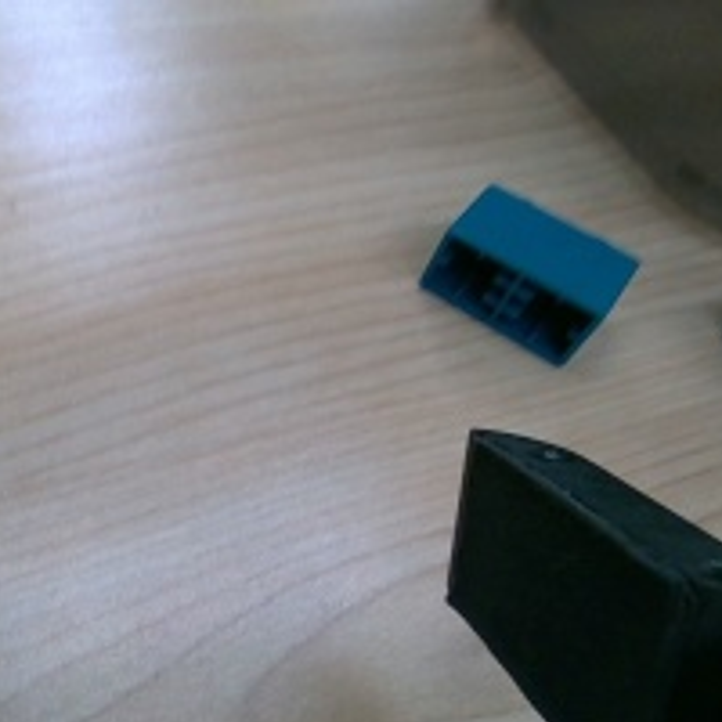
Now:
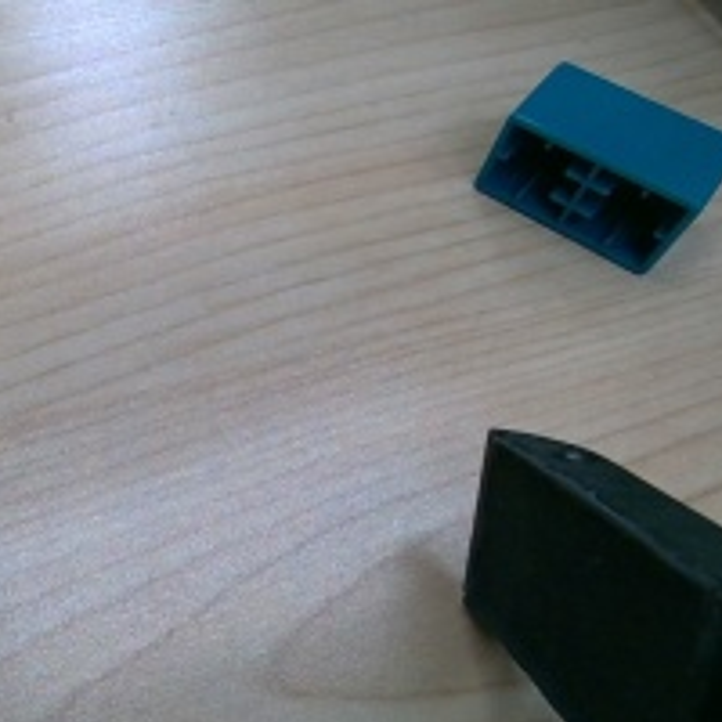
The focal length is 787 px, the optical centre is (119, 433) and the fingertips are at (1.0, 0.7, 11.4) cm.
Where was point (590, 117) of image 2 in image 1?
[514, 233]
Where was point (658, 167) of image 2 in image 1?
[570, 279]
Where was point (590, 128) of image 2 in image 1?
[514, 242]
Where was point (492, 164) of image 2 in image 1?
[434, 267]
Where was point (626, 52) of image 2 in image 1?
[546, 172]
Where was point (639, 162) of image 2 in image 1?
[554, 274]
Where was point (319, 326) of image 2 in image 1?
[286, 405]
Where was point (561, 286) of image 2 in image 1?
[491, 375]
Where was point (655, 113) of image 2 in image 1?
[566, 234]
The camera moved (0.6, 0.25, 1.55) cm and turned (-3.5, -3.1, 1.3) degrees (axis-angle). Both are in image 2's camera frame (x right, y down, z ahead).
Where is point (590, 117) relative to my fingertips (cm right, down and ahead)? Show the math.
Match in image 1: (514, 233)
Lens distortion: small
With the camera's turn undone = (514, 233) rotated by (3.5, 3.1, -1.3) degrees = (571, 164)
Disparity in y = 164 - 117 = 47 px
Pixels from centre = 164 - 433 = -269 px
Depth = (focal length * move down - pixels from centre * move ahead) / disparity = (787 * 0.25 - (-269) * 1.55) / 47 = (196.75 - (-416.95)) / 47 = 613.7 / 47 = 13.1 cm
Right of the camera = (x - centre x) * depth / focal length = (590 - 119) * 13.1 / 787 = 7.8 cm
Down from the camera = (y - centre y) * depth / focal length = (117 - 433) * 13.1 / 787 = -5.3 cm
From the fingertips = (right, down, depth) - fingertips = (7.8, -5.3, 13.1) - (1.0, 0.7, 11.4) = (6.8, -6.0, 1.7) cm
Between the fingers? no
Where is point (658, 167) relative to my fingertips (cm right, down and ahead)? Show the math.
Match in image 1: (570, 279)
Lens distortion: small
With the camera's turn undone = (570, 279) rotated by (3.5, 3.1, -1.3) degrees = (631, 211)
Disparity in y = 211 - 167 = 44 px
Pixels from centre = 211 - 433 = -222 px
Depth = (focal length * move down - pixels from centre * move ahead) / disparity = (787 * 0.25 - (-222) * 1.55) / 44 = (196.75 - (-344.1)) / 44 = 540.85 / 44 = 12.3 cm
Right of the camera = (x - centre x) * depth / focal length = (658 - 119) * 12.3 / 787 = 8.4 cm
Down from the camera = (y - centre y) * depth / focal length = (167 - 433) * 12.3 / 787 = -4.2 cm
From the fingertips = (right, down, depth) - fingertips = (8.4, -4.2, 12.3) - (1.0, 0.7, 11.4) = (7.4, -4.9, 0.9) cm
Between the fingers? no
